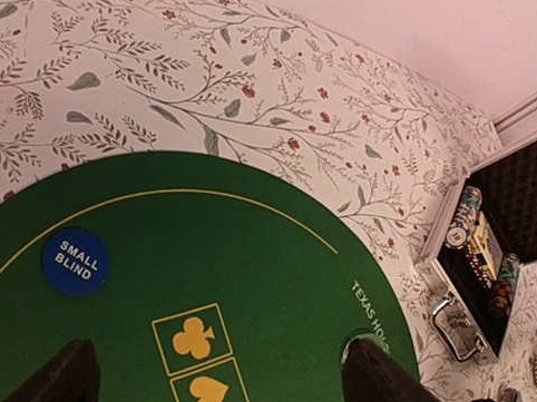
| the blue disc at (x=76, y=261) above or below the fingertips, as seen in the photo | above |
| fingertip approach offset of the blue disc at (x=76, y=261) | 135 mm |
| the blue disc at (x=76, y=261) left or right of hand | left |
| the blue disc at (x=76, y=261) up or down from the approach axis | down |
